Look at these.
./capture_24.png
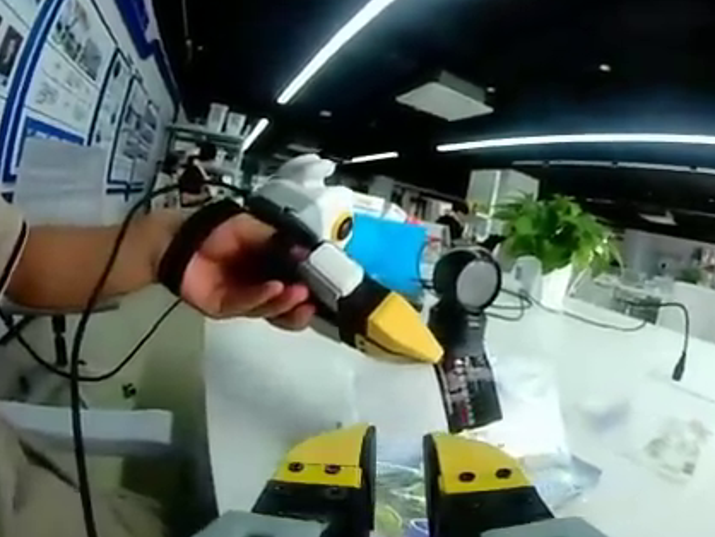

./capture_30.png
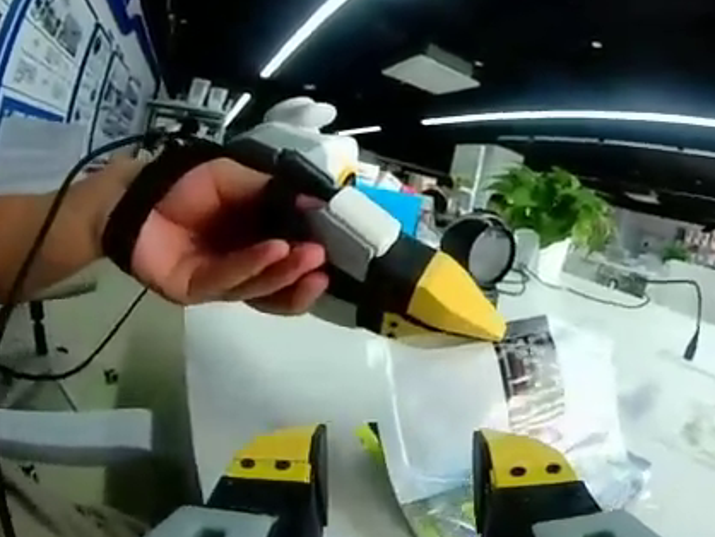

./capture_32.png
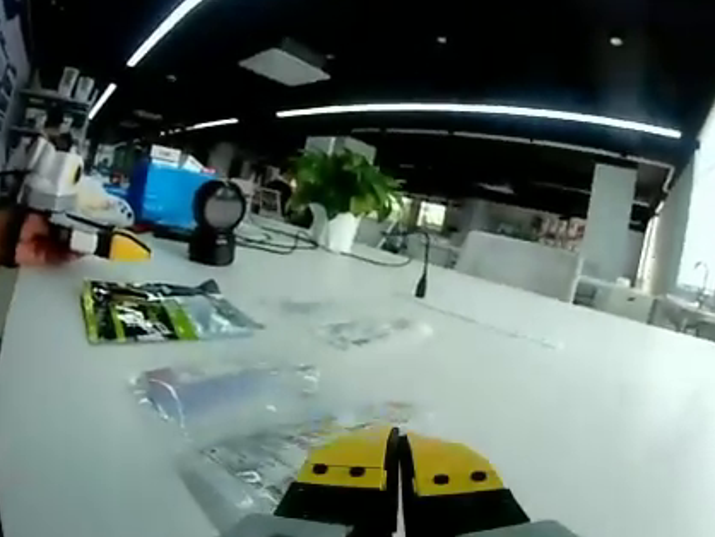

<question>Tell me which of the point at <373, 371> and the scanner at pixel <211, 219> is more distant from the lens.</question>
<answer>The scanner at pixel <211, 219>.</answer>
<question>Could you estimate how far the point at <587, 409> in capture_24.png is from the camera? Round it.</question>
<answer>About 30 cm.</answer>
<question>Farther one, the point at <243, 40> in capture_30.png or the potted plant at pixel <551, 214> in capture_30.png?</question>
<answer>The point at <243, 40> in capture_30.png.</answer>
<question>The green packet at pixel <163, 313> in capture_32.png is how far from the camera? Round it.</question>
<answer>About 28 cm.</answer>
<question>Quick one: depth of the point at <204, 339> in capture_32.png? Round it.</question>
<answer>About 28 cm.</answer>
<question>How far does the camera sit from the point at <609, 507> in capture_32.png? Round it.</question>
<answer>About 13 cm.</answer>
